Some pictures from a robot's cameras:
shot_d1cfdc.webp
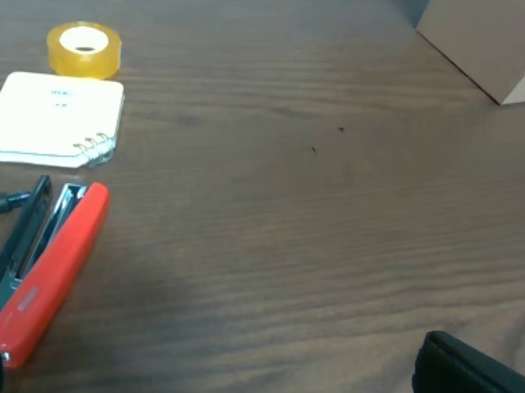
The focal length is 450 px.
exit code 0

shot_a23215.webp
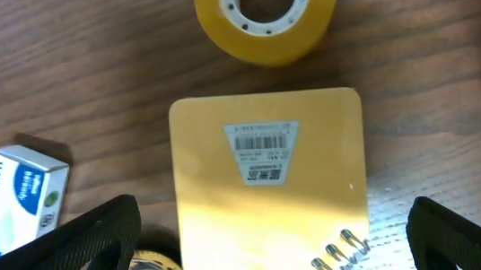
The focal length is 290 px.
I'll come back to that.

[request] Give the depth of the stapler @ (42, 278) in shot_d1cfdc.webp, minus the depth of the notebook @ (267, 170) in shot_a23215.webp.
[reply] 0.091 m
